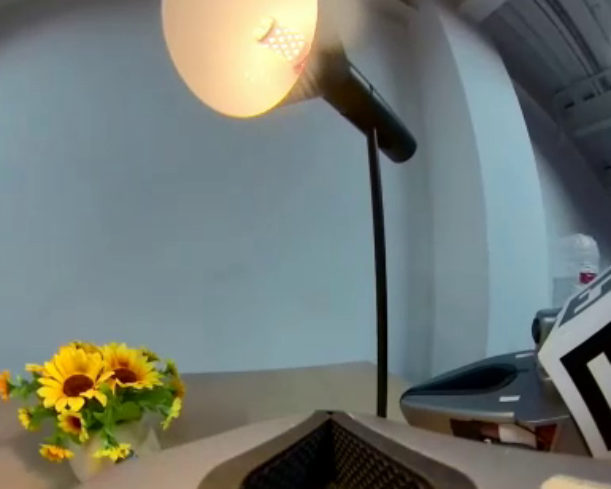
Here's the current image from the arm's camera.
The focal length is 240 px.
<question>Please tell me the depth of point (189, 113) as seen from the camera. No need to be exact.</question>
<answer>around 757 millimeters</answer>
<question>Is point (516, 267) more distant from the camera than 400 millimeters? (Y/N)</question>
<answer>Y</answer>
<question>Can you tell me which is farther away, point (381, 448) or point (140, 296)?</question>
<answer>point (140, 296)</answer>
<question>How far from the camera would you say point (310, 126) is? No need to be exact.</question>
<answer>around 856 millimeters</answer>
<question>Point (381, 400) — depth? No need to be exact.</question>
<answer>around 215 millimeters</answer>
